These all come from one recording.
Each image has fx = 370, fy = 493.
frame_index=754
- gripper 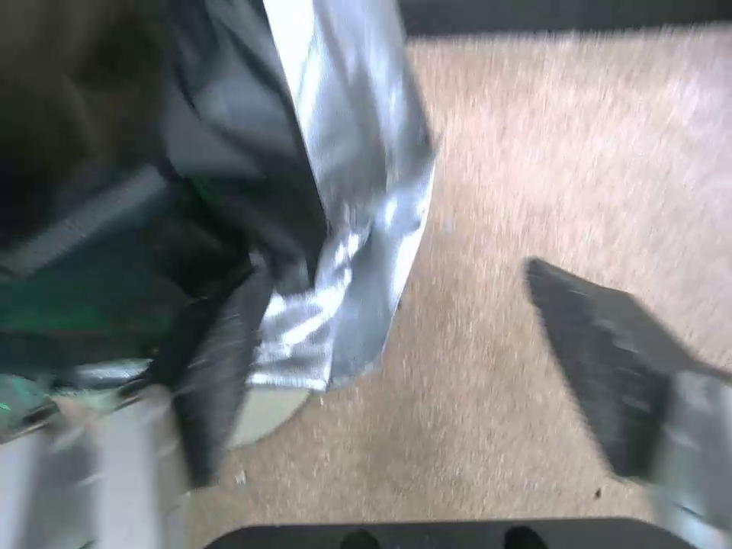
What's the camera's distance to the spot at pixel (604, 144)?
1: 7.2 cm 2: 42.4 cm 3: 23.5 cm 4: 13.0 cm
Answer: 2
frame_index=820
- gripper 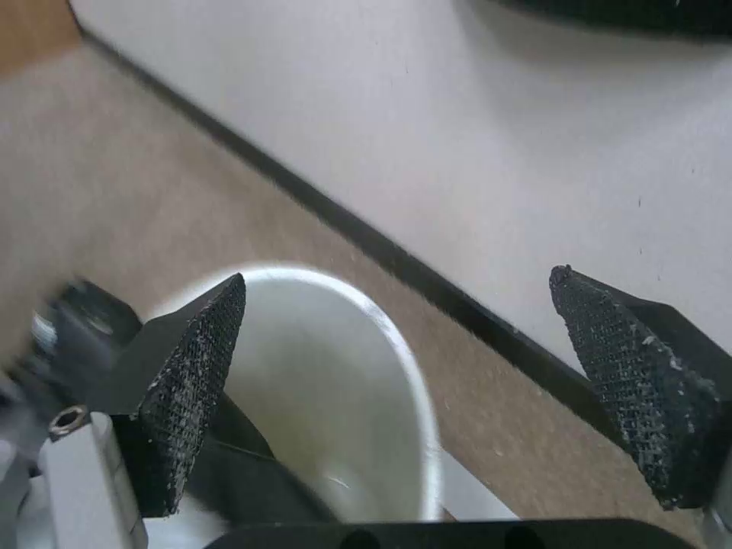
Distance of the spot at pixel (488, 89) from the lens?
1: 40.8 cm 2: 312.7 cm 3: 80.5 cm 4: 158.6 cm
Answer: 1
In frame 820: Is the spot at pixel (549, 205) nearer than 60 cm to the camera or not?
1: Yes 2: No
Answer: 1
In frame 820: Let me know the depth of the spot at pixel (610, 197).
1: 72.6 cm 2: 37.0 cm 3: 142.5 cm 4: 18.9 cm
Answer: 2
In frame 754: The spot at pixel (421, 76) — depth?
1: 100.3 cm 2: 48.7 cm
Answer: 2
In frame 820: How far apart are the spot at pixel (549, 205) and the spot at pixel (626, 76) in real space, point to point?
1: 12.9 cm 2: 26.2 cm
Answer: 1
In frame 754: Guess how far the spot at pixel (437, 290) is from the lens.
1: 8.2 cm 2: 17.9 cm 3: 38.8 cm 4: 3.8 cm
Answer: 3
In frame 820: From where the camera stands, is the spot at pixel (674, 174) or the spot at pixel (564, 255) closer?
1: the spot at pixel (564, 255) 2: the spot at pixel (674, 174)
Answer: 2
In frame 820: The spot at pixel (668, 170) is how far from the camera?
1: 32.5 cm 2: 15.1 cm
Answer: 1
